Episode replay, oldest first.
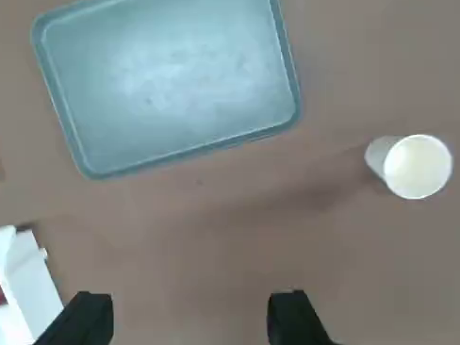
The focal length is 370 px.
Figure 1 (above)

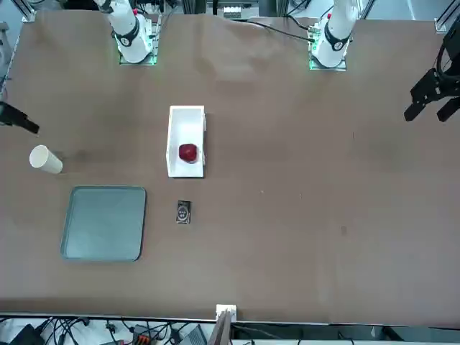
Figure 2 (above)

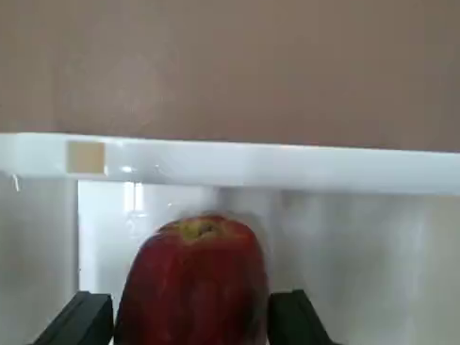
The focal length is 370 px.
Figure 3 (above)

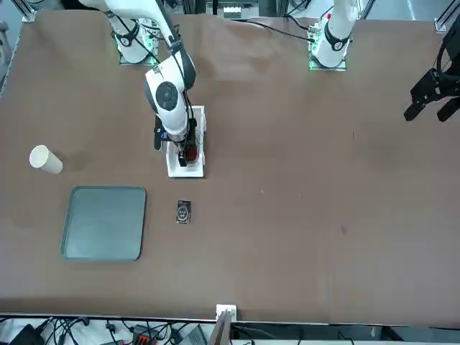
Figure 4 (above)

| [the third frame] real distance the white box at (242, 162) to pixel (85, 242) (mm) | 143 |
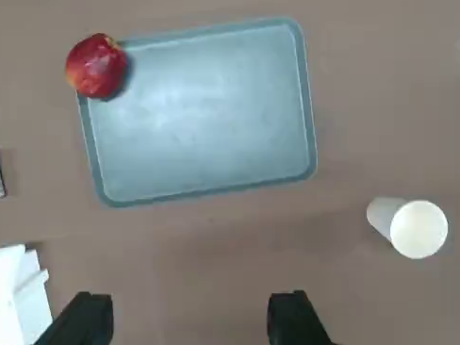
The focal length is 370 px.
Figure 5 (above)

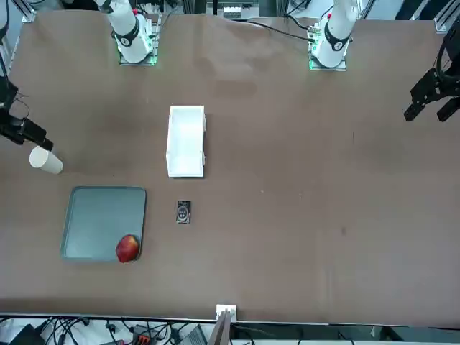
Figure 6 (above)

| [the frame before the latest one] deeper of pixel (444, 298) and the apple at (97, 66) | pixel (444, 298) |
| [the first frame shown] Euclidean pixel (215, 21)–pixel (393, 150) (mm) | 293 |
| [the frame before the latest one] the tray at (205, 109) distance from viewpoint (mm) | 565 |
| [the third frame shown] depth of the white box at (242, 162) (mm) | 93 |
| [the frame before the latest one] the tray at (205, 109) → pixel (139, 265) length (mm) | 272 |
